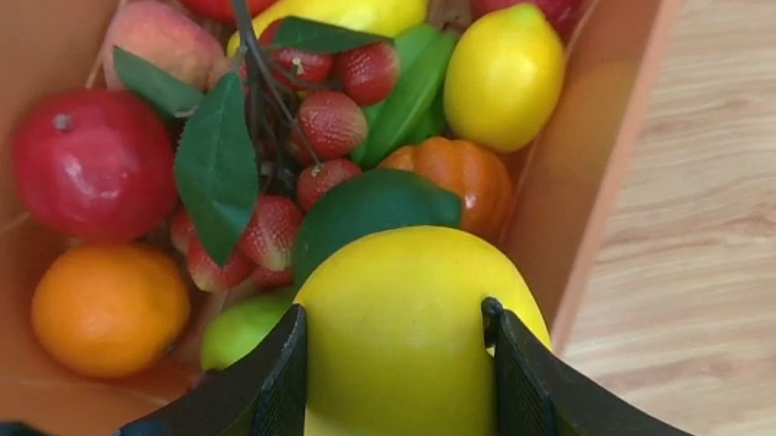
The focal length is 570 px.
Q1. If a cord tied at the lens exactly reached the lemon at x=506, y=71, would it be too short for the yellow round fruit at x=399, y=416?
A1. no

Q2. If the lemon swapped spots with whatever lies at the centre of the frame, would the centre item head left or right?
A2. right

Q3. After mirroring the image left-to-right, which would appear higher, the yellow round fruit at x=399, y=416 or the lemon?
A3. the lemon

